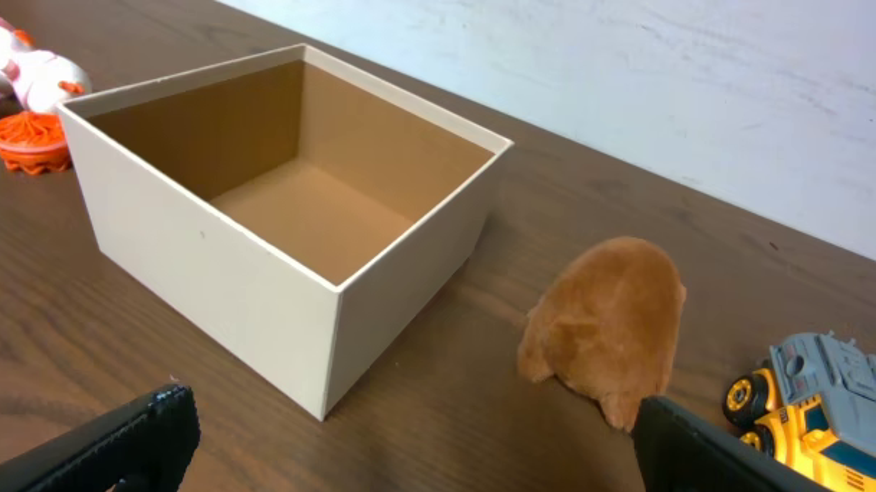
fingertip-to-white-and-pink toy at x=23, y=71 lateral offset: 12.2 inches to the left
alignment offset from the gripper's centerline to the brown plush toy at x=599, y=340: 4.0 inches to the right / 3.0 inches down
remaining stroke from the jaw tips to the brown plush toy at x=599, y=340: 5.6 inches
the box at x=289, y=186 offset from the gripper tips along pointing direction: 12.0 inches
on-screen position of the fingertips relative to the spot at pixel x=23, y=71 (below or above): below
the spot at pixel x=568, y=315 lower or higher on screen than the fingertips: higher
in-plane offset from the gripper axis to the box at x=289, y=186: 4.1 inches to the left / 1.4 inches down
